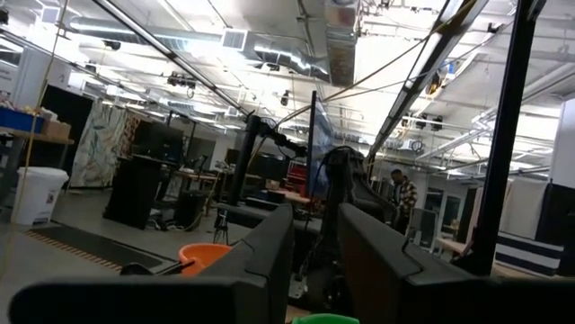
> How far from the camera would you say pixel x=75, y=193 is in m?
4.87 m
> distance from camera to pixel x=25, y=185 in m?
3.15 m
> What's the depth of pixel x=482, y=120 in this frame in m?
4.40 m
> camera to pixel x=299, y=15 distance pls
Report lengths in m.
3.43 m
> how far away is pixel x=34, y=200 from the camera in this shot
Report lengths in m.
3.22 m
